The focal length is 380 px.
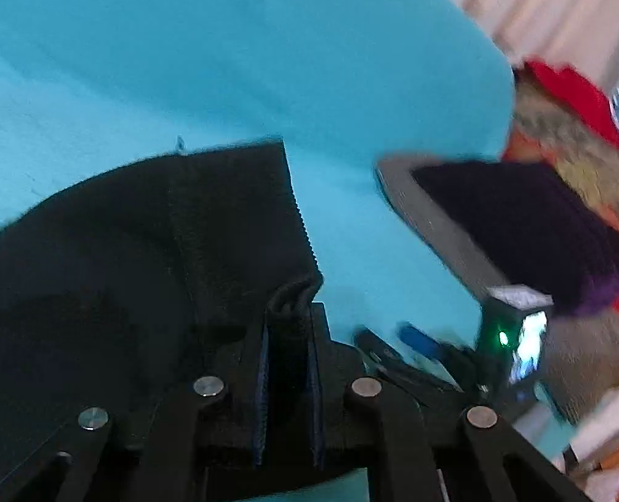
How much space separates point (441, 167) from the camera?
0.727 m

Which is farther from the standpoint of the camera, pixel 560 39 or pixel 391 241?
pixel 560 39

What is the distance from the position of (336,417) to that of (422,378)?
205 mm

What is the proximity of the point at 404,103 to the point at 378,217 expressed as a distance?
10.24 inches

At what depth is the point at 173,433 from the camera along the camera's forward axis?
0.064 meters

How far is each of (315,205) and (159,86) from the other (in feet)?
1.000

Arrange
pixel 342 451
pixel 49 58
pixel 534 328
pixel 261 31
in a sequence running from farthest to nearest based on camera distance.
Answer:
pixel 261 31 → pixel 49 58 → pixel 534 328 → pixel 342 451

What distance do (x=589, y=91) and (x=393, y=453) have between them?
4.083 feet

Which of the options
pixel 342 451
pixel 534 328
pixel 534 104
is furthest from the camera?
pixel 534 104

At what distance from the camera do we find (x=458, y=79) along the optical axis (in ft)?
2.425

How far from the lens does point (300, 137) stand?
666mm

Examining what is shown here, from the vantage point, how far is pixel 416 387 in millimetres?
248

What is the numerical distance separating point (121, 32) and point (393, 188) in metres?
0.566

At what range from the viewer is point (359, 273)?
0.469 m

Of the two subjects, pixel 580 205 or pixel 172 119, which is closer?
pixel 172 119

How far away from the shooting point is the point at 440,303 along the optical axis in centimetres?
52.0

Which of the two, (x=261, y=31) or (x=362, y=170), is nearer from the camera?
(x=261, y=31)

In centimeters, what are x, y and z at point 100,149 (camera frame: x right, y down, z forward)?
(-23.7, -11.2, 37.4)

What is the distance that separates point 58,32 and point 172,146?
26.3 centimetres

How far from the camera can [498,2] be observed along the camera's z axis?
814mm

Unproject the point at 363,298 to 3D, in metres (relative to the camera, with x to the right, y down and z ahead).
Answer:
(0.062, 0.055, 0.428)

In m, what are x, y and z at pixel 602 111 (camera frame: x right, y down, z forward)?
(0.865, -0.377, 0.806)

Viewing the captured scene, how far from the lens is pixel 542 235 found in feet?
1.979
